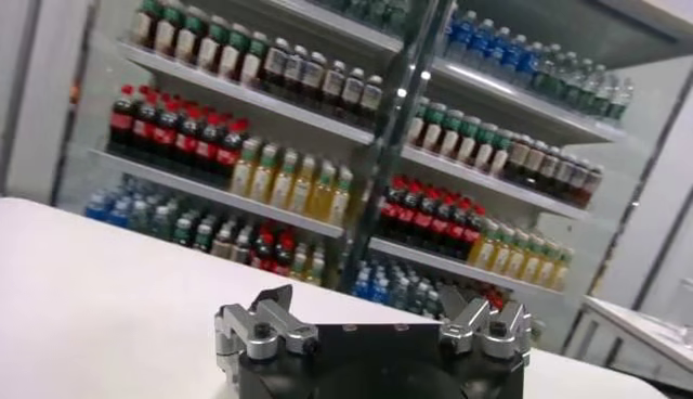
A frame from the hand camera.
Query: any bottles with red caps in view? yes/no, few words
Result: Yes, red-capped dark bottles.
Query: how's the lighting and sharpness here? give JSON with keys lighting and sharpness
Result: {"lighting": "bright", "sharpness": "slightly soft"}
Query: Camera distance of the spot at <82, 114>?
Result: Maybe 1.11m.
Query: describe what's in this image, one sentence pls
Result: A tilted view over a white tabletop, with a black and silver gripper at the bottom edge and shelves of bottled drinks behind it.
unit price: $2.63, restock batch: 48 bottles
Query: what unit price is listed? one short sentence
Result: The unit price is $2.63.
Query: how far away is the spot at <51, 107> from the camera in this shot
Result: Looks like 1.66m.
